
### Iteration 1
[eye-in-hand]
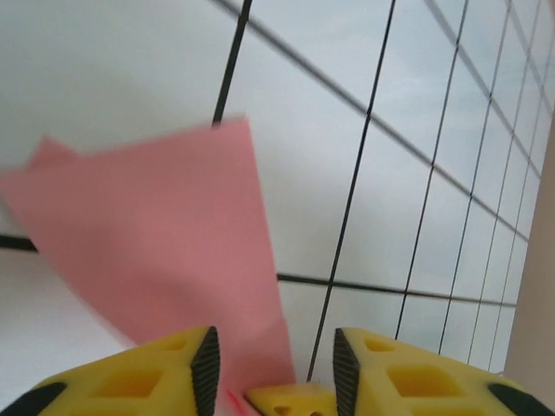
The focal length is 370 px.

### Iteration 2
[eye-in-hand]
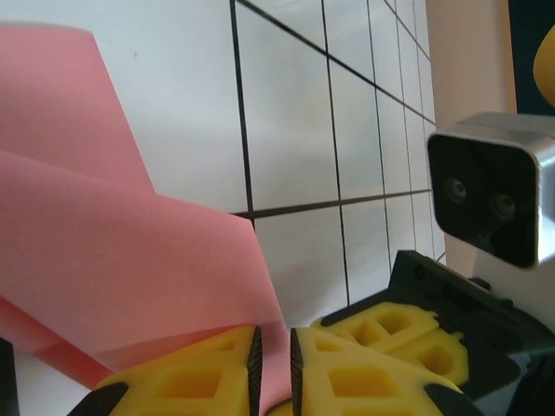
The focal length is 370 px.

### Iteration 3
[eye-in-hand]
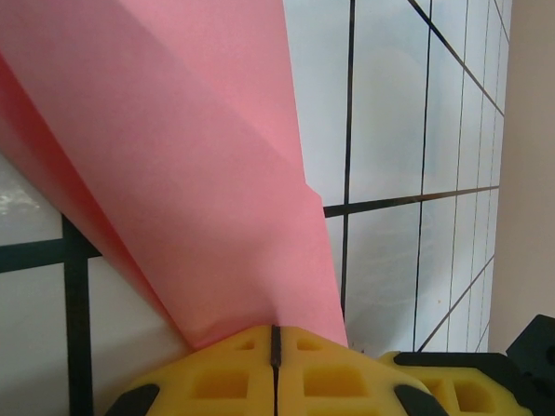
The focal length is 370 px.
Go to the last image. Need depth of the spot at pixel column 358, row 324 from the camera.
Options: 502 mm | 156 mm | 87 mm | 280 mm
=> 156 mm
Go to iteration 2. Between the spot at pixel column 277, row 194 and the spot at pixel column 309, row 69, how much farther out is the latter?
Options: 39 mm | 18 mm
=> 39 mm
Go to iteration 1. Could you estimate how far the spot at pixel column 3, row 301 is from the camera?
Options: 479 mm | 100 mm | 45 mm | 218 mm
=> 100 mm
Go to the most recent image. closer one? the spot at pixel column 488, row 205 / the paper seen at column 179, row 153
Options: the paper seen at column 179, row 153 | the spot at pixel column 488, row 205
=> the paper seen at column 179, row 153
